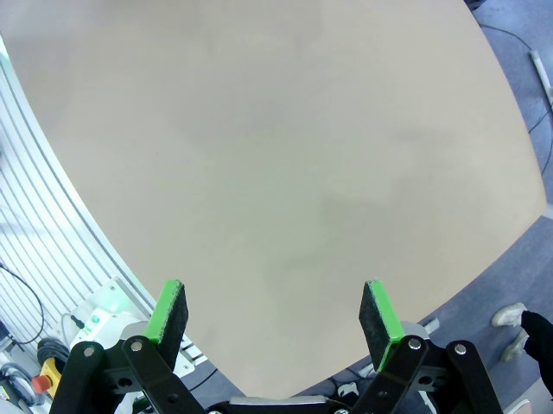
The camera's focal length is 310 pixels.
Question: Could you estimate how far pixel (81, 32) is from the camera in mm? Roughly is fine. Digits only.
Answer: 314

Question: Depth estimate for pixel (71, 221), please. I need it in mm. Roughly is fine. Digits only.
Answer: 502

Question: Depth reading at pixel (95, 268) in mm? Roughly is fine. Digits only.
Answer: 529

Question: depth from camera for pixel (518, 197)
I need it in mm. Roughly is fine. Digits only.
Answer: 404

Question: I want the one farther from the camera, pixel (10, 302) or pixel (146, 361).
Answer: pixel (10, 302)

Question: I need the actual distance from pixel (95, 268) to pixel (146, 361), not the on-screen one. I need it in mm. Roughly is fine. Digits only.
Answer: 551

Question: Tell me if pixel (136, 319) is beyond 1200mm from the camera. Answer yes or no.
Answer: no

